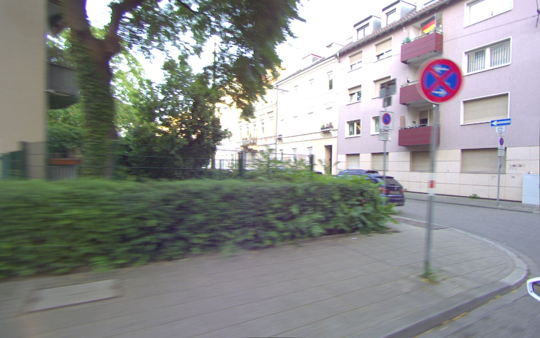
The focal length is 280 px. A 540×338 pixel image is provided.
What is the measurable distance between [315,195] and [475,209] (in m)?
9.16

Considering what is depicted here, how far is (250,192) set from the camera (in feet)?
15.7

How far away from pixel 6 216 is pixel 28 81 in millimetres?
6752

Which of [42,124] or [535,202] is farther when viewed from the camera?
[535,202]

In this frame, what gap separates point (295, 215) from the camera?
17.8 ft

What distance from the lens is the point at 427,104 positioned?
3.76 metres

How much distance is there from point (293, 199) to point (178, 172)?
12.1 m

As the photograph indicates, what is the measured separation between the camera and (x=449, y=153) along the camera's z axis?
55.7 feet

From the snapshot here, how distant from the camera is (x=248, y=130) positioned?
4137 cm

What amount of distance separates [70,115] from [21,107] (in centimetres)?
2256

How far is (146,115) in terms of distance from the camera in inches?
631

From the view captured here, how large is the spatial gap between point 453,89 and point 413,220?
5.57 meters

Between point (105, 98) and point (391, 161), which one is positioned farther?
point (391, 161)

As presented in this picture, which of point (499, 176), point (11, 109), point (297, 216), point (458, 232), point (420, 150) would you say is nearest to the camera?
point (297, 216)

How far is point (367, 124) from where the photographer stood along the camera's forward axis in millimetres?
22302

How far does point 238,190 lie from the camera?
4652 mm

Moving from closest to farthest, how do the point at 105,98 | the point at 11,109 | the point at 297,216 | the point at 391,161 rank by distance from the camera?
the point at 297,216 → the point at 105,98 → the point at 11,109 → the point at 391,161

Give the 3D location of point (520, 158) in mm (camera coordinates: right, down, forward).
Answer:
(12654, -636, 14086)

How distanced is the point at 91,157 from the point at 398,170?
19139mm

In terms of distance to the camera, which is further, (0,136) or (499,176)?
(499,176)

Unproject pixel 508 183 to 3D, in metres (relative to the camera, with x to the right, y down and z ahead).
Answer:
(12.37, 0.63, 14.50)

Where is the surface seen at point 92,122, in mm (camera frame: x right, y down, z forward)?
(-3813, -982, 5882)

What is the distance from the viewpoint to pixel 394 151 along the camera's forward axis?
20209 millimetres
